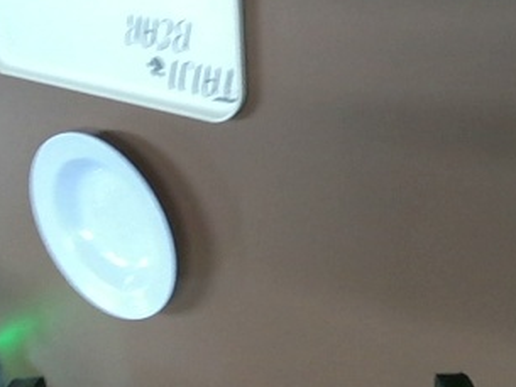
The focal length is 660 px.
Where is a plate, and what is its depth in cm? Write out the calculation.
Position in the image: (100, 218)
Edge pixels: (58, 136), (148, 316)
Apparent size = sqrt((148 - 58)^2 + (316 - 136)^2) = 201 px
Actual size: about 21.5 cm
Depth = focal length * actual size / apparent size = 660 * 21.5 / 201 = 70.6 cm
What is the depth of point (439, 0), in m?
0.446
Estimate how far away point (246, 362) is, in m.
0.693
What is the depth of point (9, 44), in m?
0.740
